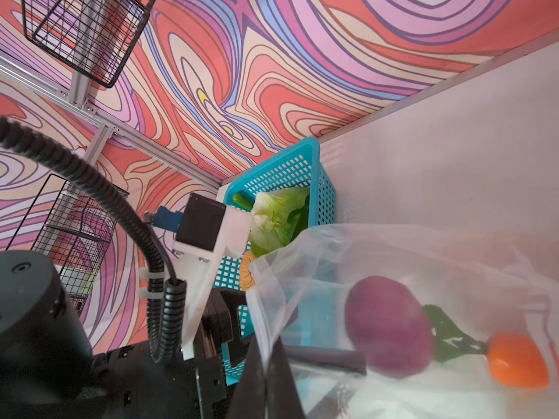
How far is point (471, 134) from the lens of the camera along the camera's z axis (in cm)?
34.0

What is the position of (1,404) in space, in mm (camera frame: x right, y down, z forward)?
(-105, 69, 88)

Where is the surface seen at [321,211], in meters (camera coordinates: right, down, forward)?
(0.059, 0.003, 0.360)

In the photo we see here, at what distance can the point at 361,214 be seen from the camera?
0.414 m

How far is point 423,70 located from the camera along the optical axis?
0.415 m

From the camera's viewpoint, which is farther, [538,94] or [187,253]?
[538,94]

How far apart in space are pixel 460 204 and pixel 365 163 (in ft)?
0.541

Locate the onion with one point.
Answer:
(386,326)

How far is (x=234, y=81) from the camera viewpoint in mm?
515

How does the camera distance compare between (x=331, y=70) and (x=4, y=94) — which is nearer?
(x=331, y=70)

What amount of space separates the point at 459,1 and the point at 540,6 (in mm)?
88

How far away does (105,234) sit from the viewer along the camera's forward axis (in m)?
0.623

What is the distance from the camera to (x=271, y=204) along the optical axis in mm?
449

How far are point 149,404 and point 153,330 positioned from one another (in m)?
0.036

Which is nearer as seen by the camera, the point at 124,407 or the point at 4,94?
the point at 124,407

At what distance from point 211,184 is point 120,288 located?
0.416m

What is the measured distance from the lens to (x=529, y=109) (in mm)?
307

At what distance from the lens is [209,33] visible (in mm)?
436
